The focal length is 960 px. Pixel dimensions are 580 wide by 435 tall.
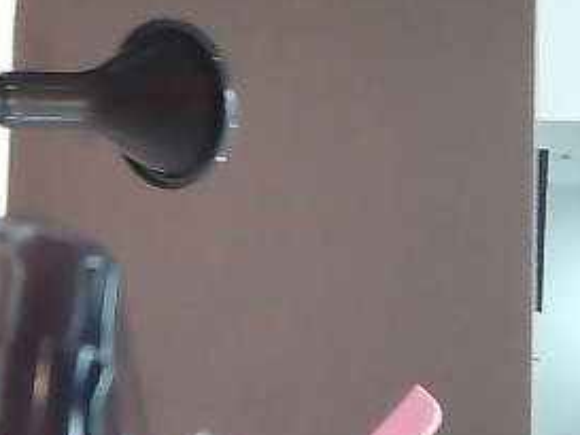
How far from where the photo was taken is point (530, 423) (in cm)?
53.8

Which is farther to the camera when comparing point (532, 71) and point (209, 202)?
point (209, 202)

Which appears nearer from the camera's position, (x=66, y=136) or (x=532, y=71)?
(x=532, y=71)

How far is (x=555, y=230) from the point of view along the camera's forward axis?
4.052m

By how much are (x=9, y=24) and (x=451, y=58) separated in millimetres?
285

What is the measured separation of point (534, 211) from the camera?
1.760ft

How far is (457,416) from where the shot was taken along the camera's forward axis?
546 millimetres

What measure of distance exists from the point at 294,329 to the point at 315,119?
123 millimetres

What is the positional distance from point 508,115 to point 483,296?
0.100 m

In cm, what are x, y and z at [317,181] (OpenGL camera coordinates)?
(1.6, 2.1, -56.3)

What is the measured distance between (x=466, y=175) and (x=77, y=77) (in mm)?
304

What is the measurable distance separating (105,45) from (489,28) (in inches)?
9.17

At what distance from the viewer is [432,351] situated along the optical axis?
1.800 ft

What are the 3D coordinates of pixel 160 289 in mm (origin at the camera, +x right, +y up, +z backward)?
(-79, -44, -588)

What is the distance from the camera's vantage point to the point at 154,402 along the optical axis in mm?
589

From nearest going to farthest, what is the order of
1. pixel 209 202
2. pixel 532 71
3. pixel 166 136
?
pixel 166 136 → pixel 532 71 → pixel 209 202

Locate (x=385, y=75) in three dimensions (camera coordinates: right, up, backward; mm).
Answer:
(55, 81, -552)

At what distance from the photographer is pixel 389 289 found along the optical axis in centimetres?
55.4

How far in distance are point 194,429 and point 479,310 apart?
0.597 feet

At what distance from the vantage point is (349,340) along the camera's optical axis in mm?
560

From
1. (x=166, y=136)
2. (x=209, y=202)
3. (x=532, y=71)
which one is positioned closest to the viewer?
(x=166, y=136)

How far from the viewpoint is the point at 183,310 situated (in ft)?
1.916

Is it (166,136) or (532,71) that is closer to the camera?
(166,136)
